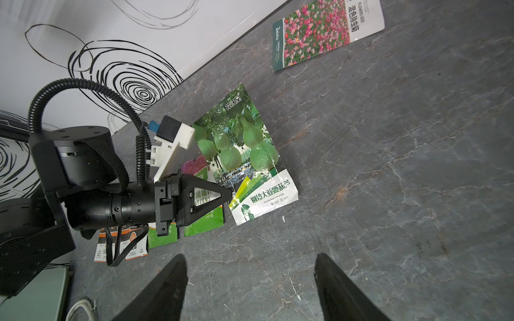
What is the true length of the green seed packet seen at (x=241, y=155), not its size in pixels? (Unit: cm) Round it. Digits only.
18
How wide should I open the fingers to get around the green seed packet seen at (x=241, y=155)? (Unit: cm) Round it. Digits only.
11
